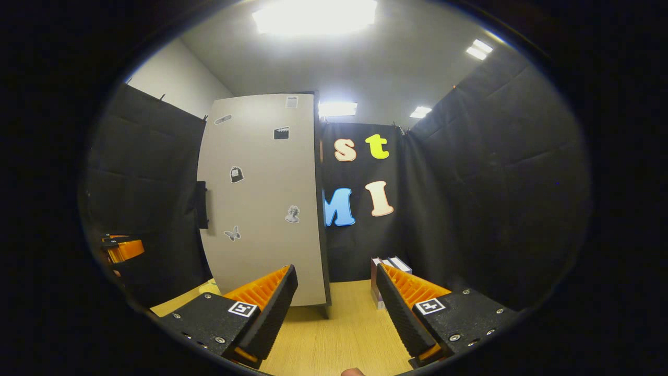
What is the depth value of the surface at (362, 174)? 111.3 centimetres
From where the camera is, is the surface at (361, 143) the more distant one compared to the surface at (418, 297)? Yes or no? yes
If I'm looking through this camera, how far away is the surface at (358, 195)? 107.1 centimetres
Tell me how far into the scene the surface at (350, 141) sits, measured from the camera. 117.7 centimetres
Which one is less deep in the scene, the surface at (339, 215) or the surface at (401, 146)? the surface at (339, 215)
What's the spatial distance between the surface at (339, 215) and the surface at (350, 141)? 62.1 centimetres
